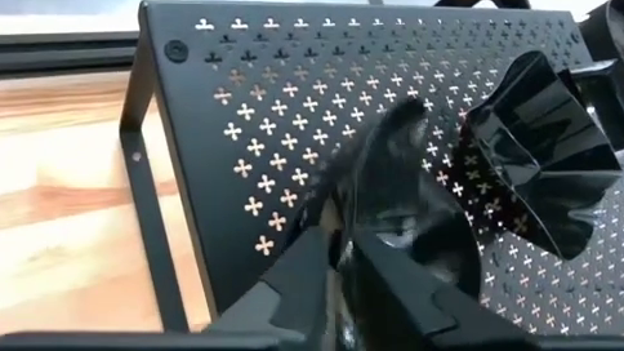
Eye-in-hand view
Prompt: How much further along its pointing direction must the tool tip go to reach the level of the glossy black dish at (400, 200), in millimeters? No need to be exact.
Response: 52 mm

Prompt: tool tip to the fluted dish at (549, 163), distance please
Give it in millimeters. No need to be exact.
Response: 179 mm

